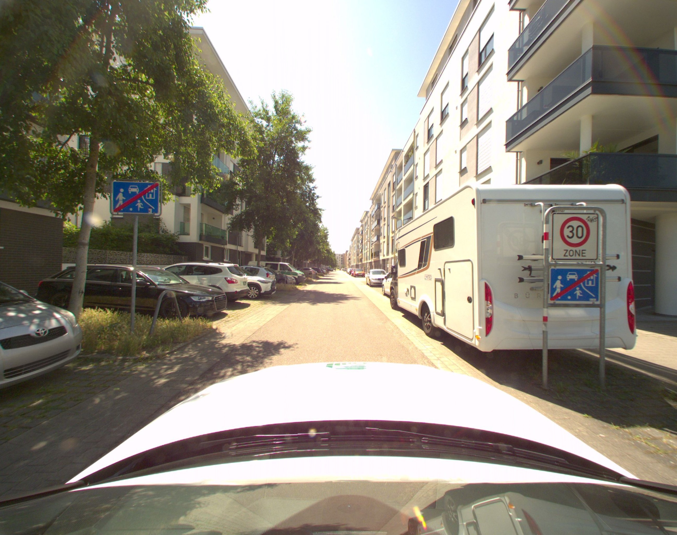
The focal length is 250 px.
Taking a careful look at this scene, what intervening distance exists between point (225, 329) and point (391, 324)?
4.27 metres

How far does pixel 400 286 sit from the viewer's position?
783cm

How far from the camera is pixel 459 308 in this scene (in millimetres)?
4113

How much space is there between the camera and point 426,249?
5.59m

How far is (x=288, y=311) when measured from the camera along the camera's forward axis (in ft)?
28.7

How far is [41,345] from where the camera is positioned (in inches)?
122

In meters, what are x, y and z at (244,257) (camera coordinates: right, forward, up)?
(-11.25, 28.77, 0.95)

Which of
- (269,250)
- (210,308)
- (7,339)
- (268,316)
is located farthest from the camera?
(269,250)

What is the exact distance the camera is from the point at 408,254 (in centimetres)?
692

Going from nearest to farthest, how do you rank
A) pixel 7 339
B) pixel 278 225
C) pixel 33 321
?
pixel 7 339
pixel 33 321
pixel 278 225

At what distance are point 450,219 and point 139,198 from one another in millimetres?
5961

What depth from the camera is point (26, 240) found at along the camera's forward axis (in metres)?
8.73

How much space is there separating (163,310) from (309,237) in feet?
75.0

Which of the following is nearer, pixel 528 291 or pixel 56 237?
pixel 528 291

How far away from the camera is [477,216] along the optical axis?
3.70 meters

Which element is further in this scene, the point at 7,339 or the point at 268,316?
the point at 268,316

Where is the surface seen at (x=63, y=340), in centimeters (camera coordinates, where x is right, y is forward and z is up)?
(-368, 333, -96)

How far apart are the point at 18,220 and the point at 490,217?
13911 mm

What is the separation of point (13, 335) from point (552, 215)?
651 centimetres

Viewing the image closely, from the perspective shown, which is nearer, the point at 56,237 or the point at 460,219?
the point at 460,219

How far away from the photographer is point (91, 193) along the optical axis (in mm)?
5508

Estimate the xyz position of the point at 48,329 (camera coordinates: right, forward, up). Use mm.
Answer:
(-3715, 3197, -792)

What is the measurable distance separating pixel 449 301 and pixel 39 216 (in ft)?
45.1
